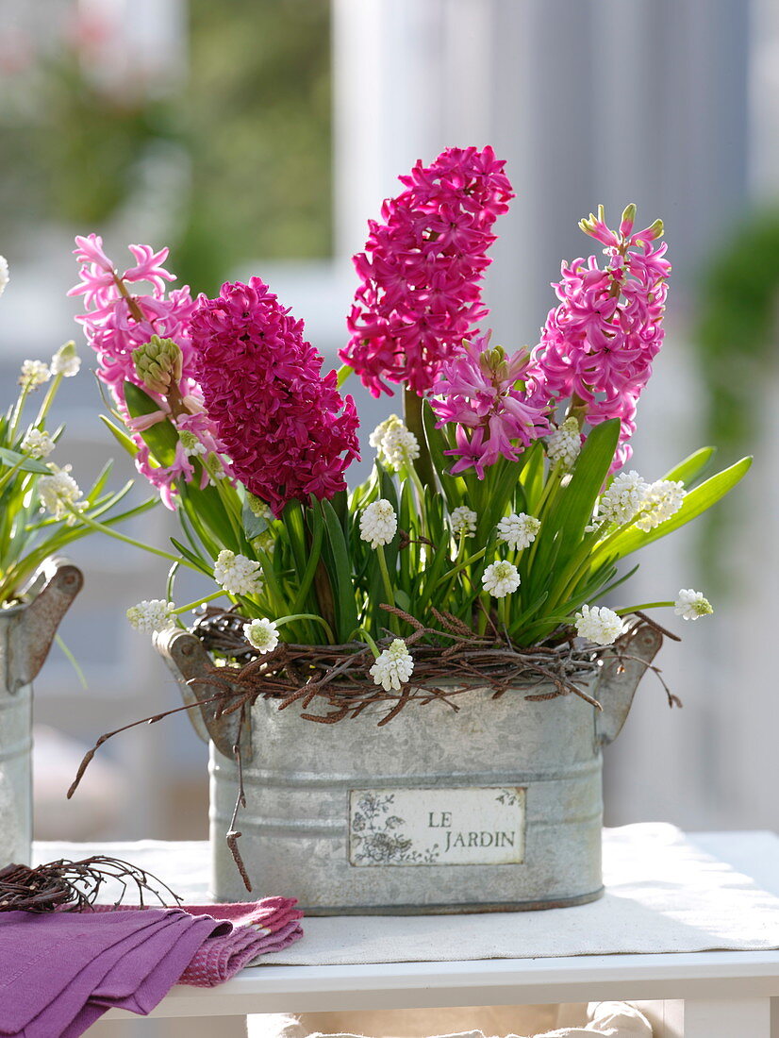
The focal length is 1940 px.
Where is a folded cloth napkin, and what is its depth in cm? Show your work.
Location: (239, 940)
Endpoints: (95, 911), (301, 916)
Size in pixels = sqrt((301 - 95)^2 + (916 - 911)^2) = 206 px
True size ≈ 11.5 cm
Distance = focal length * true size / size in pixels = 1940 * 11.5 / 206 = 108.3 cm
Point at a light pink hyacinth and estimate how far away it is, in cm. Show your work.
Location: (133, 330)
Endpoints: (97, 235), (174, 507)
Size in pixels = sqrt((174 - 97)^2 + (507 - 235)^2) = 283 px
True size ≈ 16.6 cm
Distance = focal length * true size / size in pixels = 1940 * 16.6 / 283 = 113.8 cm
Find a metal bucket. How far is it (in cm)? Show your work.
Location: (415, 796)
Endpoints: (211, 805), (598, 788)
Size in pixels = sqrt((598 - 211)^2 + (805 - 788)^2) = 387 px
True size ≈ 22.8 cm
Distance = focal length * true size / size in pixels = 1940 * 22.8 / 387 = 114.3 cm
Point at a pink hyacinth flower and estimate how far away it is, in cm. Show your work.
Location: (604, 327)
Endpoints: (613, 468), (634, 207)
Size in pixels = sqrt((634 - 613)^2 + (468 - 207)^2) = 262 px
True size ≈ 15.0 cm
Distance = focal length * true size / size in pixels = 1940 * 15.0 / 262 = 111.1 cm
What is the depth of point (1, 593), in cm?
121.2
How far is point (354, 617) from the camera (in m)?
1.134
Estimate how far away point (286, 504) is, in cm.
112.3
